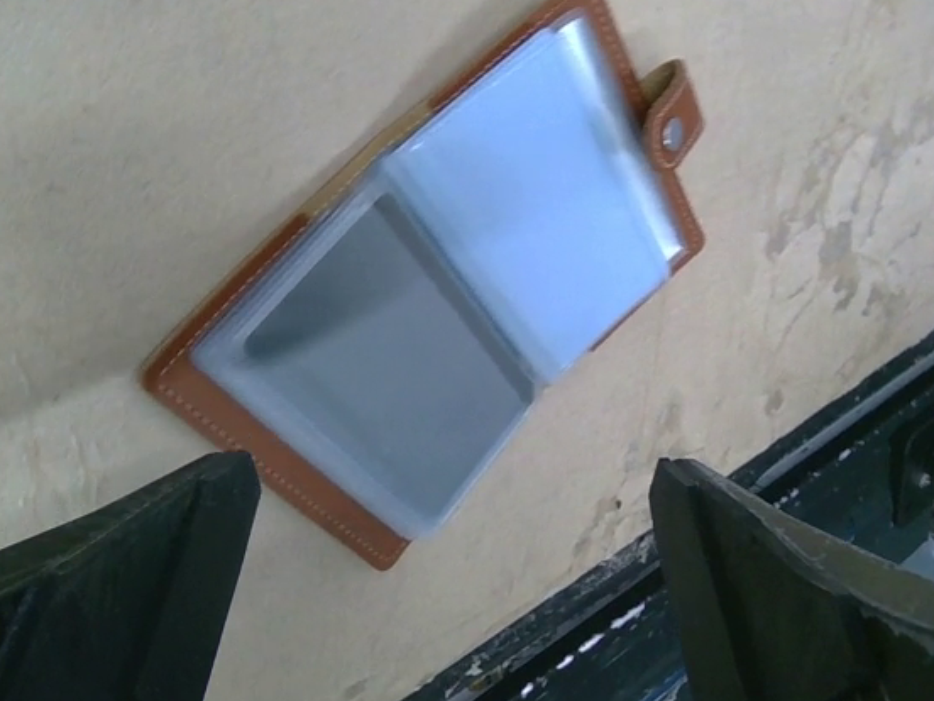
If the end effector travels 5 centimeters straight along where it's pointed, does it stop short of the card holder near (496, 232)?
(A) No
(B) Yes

B

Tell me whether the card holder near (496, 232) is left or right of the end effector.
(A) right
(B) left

A

